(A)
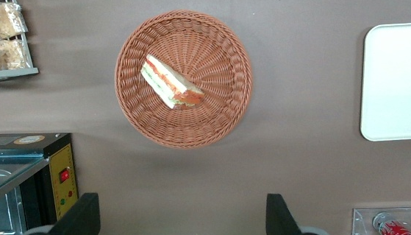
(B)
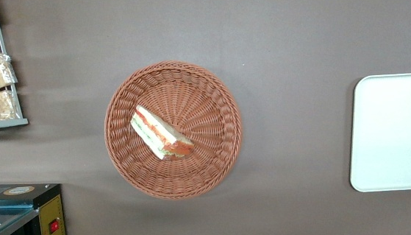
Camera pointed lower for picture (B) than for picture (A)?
no
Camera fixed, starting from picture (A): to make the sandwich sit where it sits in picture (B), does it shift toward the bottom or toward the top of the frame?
toward the bottom
